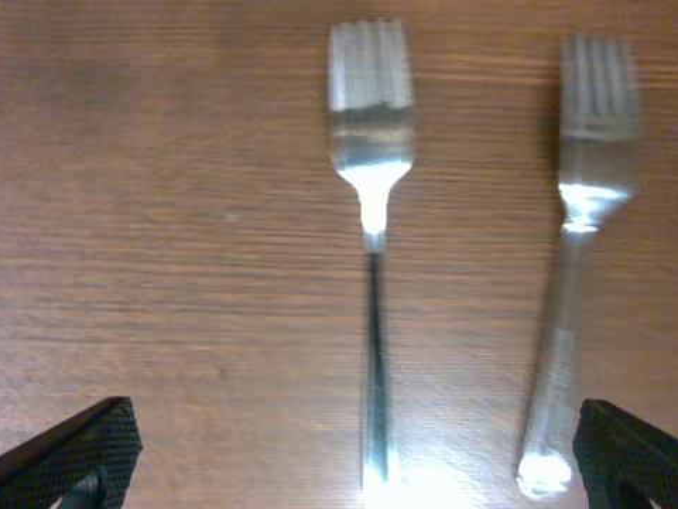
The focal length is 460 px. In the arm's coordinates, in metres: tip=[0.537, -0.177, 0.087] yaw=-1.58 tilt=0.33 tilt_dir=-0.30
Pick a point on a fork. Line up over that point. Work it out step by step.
Fork: pixel (599, 101)
Going straight down, the gripper lands at: (330, 315)
Error right in the picture: about 0.098 m
Error up in the picture: about 0.083 m
Picture right, in the arm's axes = (cos(yaw), sin(yaw)) = (cos(-1.58), sin(-1.58)) = (-0.009, -1.000)
Picture up, in the arm's axes = (-sin(yaw), cos(yaw)) = (1.000, -0.009)
Move = error right * picture right + error up * picture up = 0.098 * (-0.009, -1.000) + 0.083 * (1.000, -0.009) = (0.082, -0.099) m
Goal = tip + move = (0.537, -0.177) + (0.082, -0.099) = (0.619, -0.276) m
Length of the move = sqrt(0.082^2 + (-0.099)^2) = 0.129 m
Lined up to begin with (within 0.02 m)? 0.129 >= 0.02, so no
